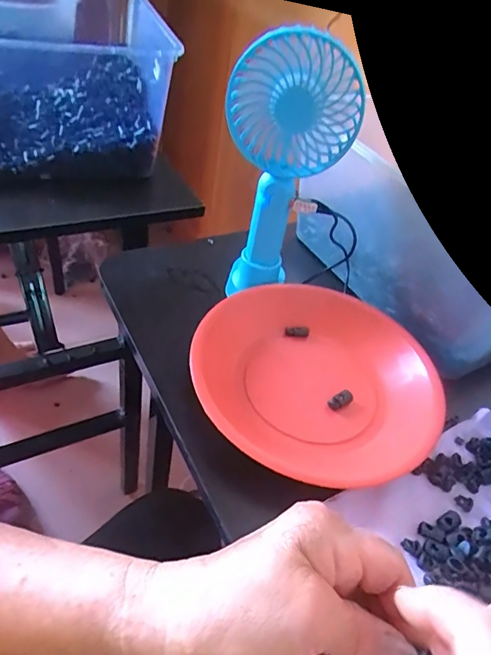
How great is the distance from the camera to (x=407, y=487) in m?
0.329

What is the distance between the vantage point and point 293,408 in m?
0.365

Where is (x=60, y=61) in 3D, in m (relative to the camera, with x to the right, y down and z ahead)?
(-0.242, -0.348, 0.610)

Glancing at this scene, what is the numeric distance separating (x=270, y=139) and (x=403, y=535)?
11.83 inches

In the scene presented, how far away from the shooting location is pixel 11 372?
2.095ft

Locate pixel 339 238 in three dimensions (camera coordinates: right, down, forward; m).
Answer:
(0.094, -0.089, 0.463)

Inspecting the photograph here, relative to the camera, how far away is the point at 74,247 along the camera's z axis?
149.7 cm

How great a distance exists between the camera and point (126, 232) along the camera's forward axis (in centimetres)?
52.8

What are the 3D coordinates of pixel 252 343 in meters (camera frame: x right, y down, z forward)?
(0.006, 0.014, 0.405)

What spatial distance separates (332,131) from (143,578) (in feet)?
1.059

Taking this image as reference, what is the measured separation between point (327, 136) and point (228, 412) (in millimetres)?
226

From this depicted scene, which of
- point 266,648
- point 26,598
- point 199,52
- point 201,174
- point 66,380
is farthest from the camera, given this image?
point 201,174

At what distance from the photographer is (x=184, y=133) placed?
4.108ft

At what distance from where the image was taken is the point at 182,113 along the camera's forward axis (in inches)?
46.71

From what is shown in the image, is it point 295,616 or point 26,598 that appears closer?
point 295,616

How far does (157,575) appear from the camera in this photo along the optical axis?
0.211 m

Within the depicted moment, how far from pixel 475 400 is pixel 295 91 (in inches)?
11.39

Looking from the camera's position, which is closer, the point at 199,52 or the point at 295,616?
the point at 295,616

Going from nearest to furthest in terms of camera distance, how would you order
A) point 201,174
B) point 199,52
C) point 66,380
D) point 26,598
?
point 26,598
point 199,52
point 66,380
point 201,174

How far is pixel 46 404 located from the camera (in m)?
1.184

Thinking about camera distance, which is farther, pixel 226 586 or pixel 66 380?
pixel 66 380

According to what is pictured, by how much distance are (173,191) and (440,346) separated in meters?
0.411
